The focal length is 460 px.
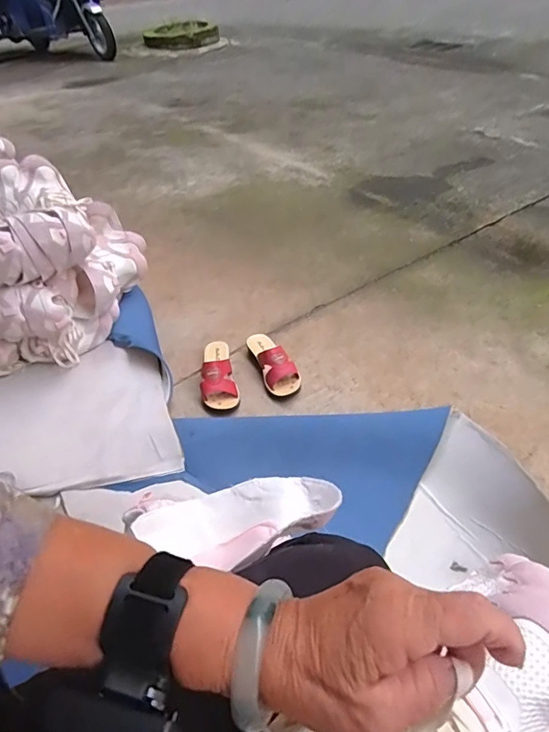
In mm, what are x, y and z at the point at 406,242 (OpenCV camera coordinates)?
(458, -431, 1593)

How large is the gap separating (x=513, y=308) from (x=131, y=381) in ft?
3.527

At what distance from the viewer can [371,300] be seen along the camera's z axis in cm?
136.0

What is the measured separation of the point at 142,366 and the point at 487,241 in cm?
124.7

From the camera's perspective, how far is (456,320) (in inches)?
50.25

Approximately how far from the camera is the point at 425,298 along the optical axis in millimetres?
1351

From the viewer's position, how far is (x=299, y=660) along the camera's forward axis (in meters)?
0.204

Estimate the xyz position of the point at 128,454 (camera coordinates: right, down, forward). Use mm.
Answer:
(-306, 186, 962)

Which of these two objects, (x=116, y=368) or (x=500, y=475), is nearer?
(x=500, y=475)

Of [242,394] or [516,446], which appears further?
[242,394]

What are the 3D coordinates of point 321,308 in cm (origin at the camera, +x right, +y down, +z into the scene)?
(13.6, -16.8, 133.9)

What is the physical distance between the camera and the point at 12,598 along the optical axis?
22.0 centimetres

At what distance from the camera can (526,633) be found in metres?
0.276

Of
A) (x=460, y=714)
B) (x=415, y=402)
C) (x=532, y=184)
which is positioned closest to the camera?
(x=460, y=714)

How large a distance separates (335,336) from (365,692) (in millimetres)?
1078

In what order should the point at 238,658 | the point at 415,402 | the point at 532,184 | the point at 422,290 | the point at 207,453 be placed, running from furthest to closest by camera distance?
the point at 532,184 → the point at 422,290 → the point at 415,402 → the point at 207,453 → the point at 238,658

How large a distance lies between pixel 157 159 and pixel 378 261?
1404 millimetres

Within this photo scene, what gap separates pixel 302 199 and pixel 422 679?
1.882 metres

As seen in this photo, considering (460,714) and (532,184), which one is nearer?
(460,714)

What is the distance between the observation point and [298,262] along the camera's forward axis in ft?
4.944

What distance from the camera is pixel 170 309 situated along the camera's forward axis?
1.366m

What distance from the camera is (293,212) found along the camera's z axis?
71.11 inches

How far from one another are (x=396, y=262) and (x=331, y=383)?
59.6cm
